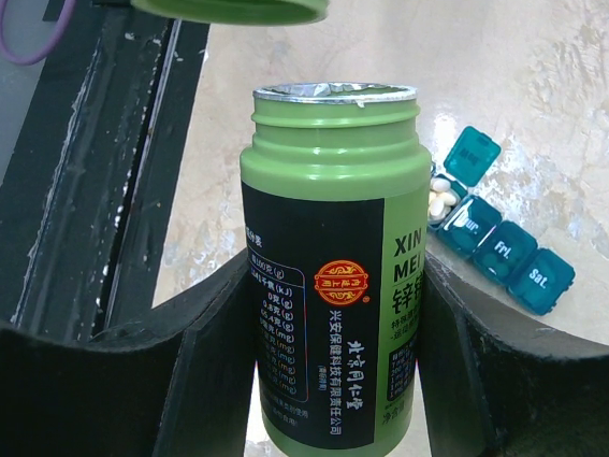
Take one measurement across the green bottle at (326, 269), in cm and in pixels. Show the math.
Physical size ≈ 4.4 cm
Endpoints: (251, 269), (422, 269)
Size in the image = 422 - 251 = 171 px
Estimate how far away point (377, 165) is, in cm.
9.1
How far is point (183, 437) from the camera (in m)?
0.072
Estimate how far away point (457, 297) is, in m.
0.097
